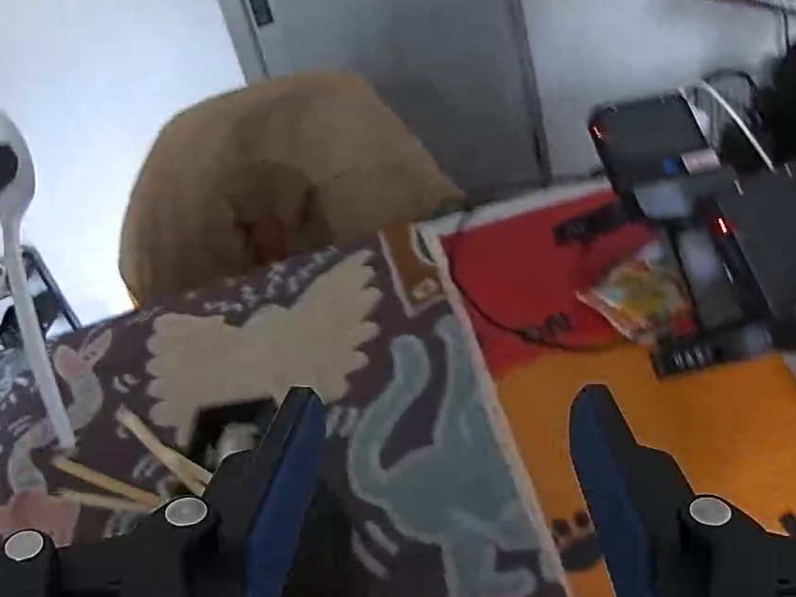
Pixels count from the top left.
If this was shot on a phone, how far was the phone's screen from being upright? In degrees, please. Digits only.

35

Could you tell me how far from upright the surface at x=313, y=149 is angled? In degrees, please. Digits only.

29

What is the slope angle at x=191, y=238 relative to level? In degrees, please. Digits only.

68

